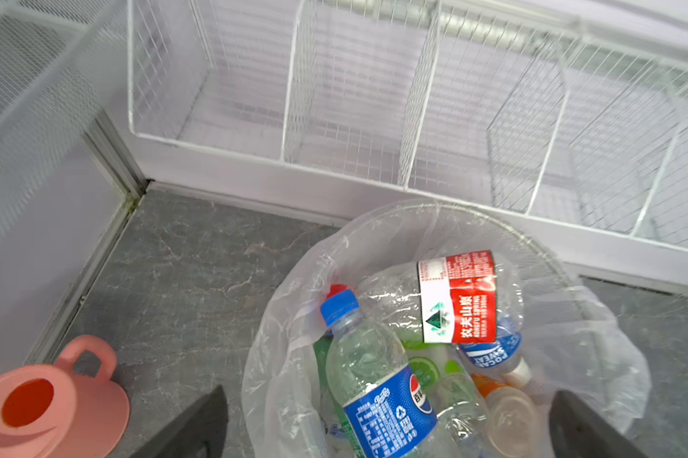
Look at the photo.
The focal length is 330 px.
do i go right to grab the round grey bag-lined bin at (x=582, y=356)?
Yes
how far in front of the tool tip is the pink watering can at (x=41, y=424), along the approach
(in centimetres) No need to be exact. Number only.
14
how far forward along the approach axis is the round grey bag-lined bin at (x=582, y=356) relative to the finger tips
(in centimetres) No need to be exact. Number only.
14
For the fingers to point straight at the pink watering can at (x=41, y=424), how much horizontal and vertical travel is needed, in centimetres? No need to be exact. Number only. Positive means right and up.
(-32, -21)
